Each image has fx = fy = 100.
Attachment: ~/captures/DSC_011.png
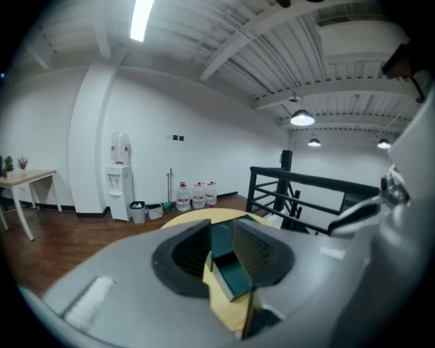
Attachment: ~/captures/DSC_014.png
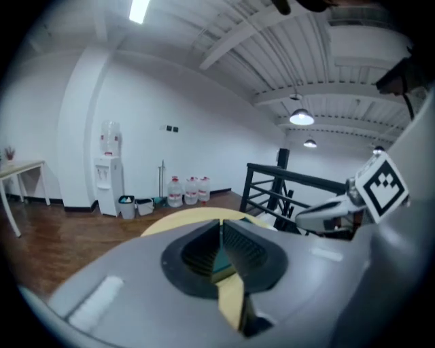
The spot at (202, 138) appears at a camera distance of 1.84 m.
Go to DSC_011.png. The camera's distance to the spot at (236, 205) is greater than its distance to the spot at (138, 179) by 0.78 m.
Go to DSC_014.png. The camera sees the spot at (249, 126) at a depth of 2.58 m.
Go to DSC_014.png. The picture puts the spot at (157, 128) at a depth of 1.34 m.
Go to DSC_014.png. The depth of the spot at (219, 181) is 2.38 m.
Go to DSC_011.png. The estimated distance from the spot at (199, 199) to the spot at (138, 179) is 1.07 m.
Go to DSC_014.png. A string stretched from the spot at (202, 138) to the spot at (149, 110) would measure 0.99 m.
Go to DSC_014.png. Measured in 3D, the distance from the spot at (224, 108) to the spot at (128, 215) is 2.50 m.
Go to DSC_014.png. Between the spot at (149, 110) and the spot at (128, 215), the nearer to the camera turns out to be the spot at (128, 215).
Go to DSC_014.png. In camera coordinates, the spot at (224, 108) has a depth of 1.95 m.
